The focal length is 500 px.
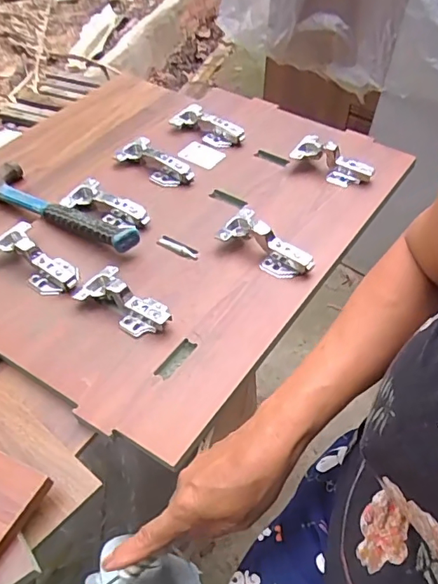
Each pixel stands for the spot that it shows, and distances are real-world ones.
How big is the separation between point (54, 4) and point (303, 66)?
158.9cm

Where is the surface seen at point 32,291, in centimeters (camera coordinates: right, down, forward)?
(-20.9, 0.1, 59.1)

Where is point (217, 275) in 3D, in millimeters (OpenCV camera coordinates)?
(-1, -18, 599)

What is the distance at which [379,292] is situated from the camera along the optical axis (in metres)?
0.38

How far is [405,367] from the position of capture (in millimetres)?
273

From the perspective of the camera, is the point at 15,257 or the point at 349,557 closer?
the point at 349,557

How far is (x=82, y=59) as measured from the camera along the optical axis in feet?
6.97

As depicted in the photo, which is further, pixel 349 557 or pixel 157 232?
pixel 157 232

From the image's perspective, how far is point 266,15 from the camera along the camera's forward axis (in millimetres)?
1338

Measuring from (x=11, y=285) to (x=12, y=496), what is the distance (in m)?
0.26

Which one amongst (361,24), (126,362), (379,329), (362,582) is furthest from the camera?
(361,24)

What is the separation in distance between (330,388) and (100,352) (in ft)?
0.88

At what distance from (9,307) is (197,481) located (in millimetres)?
333

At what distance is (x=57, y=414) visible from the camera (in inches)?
19.84

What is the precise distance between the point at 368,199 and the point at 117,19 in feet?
6.78

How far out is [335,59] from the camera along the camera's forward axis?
1.28 metres

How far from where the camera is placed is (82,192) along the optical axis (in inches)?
26.92

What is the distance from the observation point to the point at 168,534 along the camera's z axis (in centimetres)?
35.2

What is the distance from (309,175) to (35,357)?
42.2 cm

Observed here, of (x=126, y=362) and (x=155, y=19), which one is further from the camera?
(x=155, y=19)

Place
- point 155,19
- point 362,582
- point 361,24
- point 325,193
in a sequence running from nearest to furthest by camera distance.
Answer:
1. point 362,582
2. point 325,193
3. point 361,24
4. point 155,19

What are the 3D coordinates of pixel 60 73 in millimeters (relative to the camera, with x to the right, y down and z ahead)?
(-583, -807, 2050)

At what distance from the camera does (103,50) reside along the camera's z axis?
224.5cm
